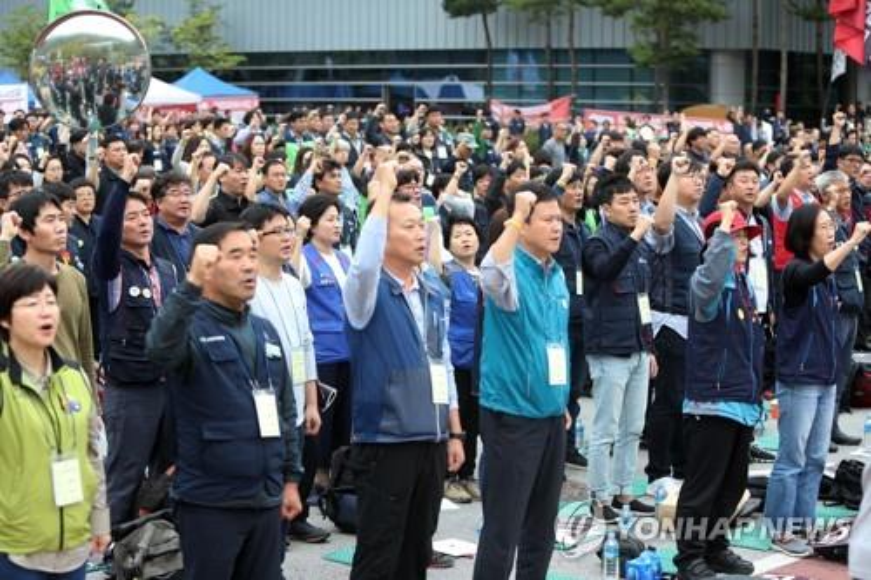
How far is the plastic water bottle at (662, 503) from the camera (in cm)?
822.3
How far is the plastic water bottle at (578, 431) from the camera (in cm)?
1027.7
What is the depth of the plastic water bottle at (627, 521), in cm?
763.3
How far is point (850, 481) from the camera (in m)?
8.727
